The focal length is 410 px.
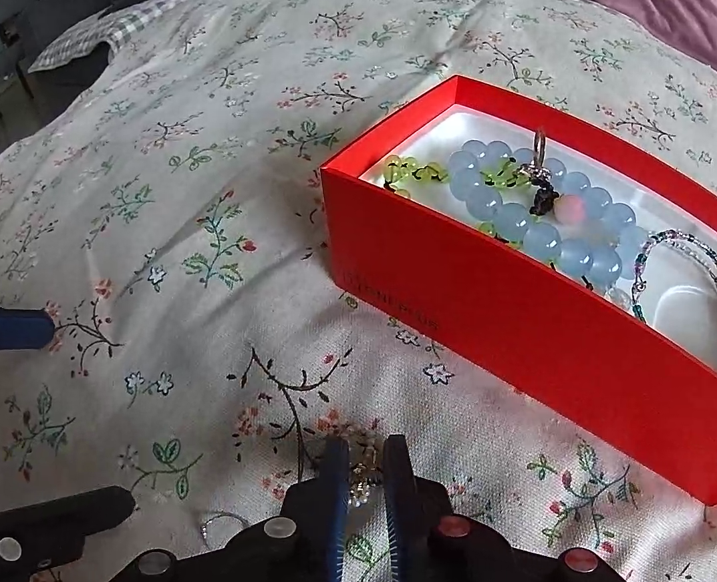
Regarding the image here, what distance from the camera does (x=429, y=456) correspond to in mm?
117

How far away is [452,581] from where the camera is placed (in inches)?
2.42

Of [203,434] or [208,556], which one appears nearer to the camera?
[208,556]

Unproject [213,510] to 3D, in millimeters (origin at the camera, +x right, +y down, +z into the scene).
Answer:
(-46, 68, 110)

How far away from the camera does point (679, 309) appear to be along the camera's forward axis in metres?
0.11

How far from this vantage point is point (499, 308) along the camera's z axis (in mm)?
110

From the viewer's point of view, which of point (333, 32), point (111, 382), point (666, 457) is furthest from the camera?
point (333, 32)

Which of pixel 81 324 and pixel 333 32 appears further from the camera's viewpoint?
pixel 333 32

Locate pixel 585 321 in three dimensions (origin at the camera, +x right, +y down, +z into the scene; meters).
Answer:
(0.057, 0.006, 0.092)

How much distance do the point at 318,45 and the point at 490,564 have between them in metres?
0.36

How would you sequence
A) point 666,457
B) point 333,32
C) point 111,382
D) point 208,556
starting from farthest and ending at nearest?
point 333,32 → point 111,382 → point 666,457 → point 208,556

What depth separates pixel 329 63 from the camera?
27.4cm

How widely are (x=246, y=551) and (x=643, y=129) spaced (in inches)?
12.19

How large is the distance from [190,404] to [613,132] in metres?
0.28

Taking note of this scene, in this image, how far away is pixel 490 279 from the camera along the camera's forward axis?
10.5 cm

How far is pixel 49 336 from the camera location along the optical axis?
0.14 m

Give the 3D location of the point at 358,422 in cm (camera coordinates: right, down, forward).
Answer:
(0.0, 4.1, 12.5)

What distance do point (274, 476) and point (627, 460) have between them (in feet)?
0.39

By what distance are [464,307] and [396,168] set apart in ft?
0.18

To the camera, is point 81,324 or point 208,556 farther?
point 81,324

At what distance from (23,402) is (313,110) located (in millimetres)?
220

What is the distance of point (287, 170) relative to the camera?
198 mm

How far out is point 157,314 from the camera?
0.15m
